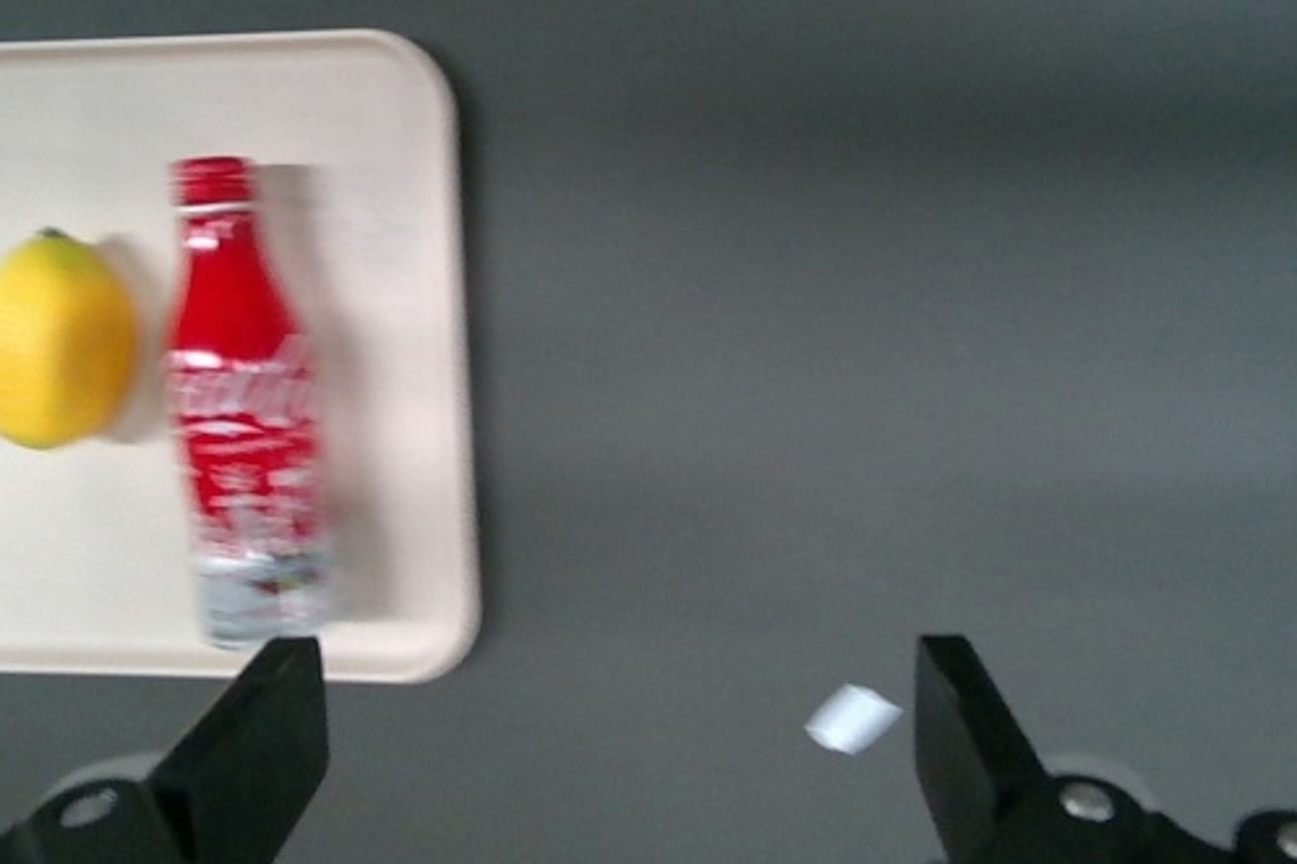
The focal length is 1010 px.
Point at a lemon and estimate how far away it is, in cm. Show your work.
Location: (53, 327)
Edges: (52, 231), (52, 445)
Size in the image = 445 - 231 = 214 px
True size: about 8.4 cm
Depth = focal length * true size / size in the image = 1010 * 8.4 / 214 = 39.6 cm
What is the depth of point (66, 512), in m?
0.434
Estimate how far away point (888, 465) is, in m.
0.409
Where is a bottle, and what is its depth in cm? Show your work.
Location: (238, 358)
Edges: (173, 407), (310, 392)
Size in the image = sqrt((310 - 173)^2 + (407 - 392)^2) = 138 px
True size: about 4.9 cm
Depth = focal length * true size / size in the image = 1010 * 4.9 / 138 = 35.9 cm
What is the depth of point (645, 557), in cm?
41.9
